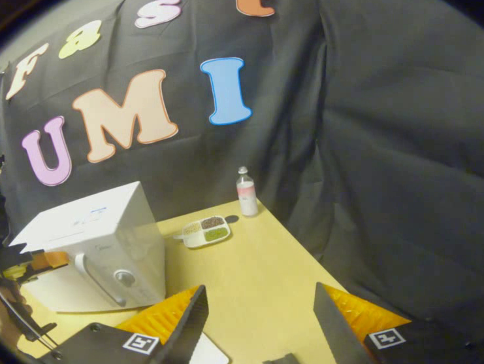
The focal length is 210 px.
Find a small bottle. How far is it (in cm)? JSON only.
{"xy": [247, 192], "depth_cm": 70.3}
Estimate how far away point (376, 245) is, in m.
0.736
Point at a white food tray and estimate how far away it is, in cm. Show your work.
Pixel: (206, 230)
Endpoints: (181, 239), (229, 225)
Span in the image = √((229 − 181)² + (239 − 225)²) = 50 px
Physical span ≈ 17.1 cm
Depth = focal length × physical span ÷ span in the image = 210 × 17.1 ÷ 50 = 71.8 cm
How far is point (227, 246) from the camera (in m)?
0.607
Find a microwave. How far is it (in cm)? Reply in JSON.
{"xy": [100, 236], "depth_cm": 28.8}
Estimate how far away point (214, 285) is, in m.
0.463
